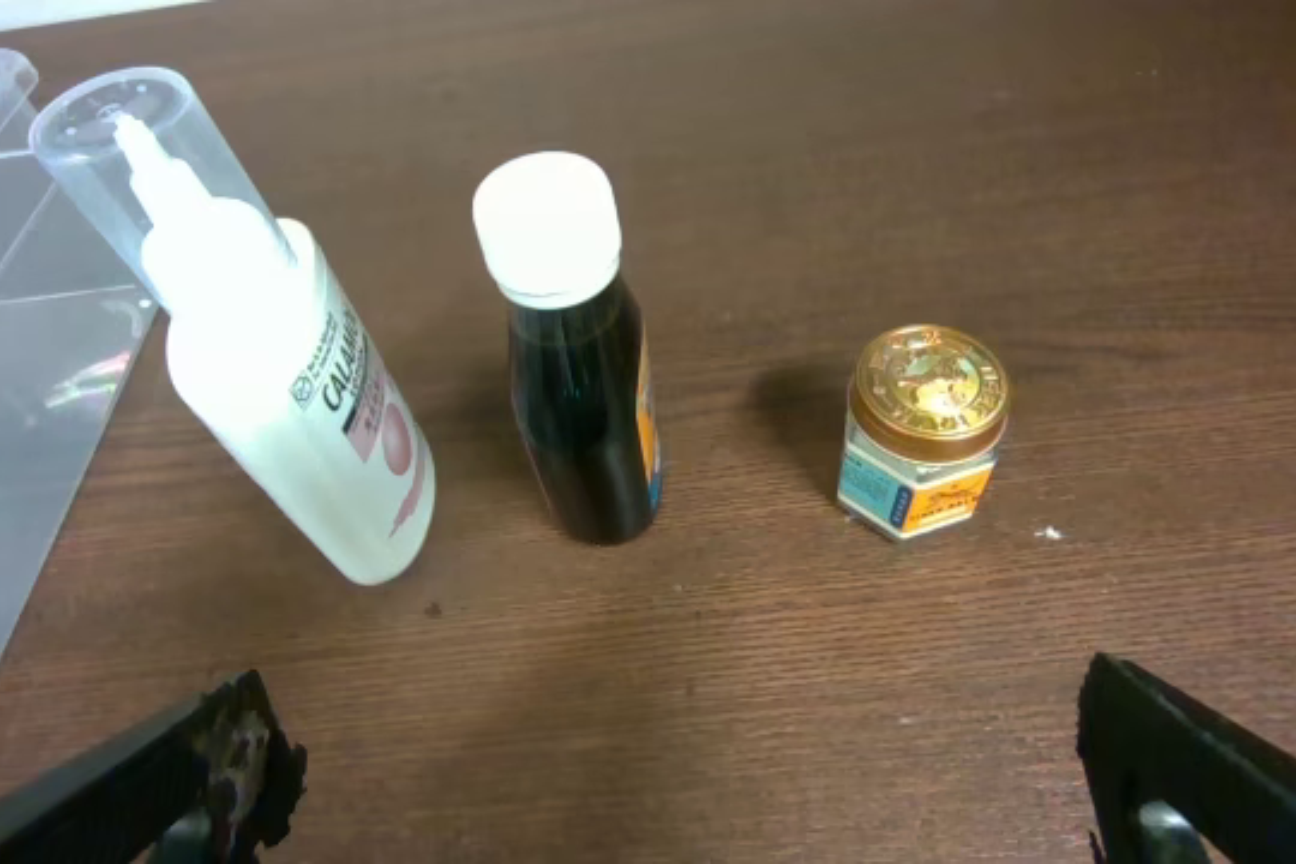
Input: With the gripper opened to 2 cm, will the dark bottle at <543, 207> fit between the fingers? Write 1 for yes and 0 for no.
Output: 0
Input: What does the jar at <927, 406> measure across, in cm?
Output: 3.6 cm
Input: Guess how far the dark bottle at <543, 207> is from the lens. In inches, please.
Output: 6.4 in
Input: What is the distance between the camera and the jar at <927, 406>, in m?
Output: 0.194 m
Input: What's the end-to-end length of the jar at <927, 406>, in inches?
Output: 2.3 in
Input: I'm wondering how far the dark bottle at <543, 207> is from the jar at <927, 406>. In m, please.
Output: 0.105 m
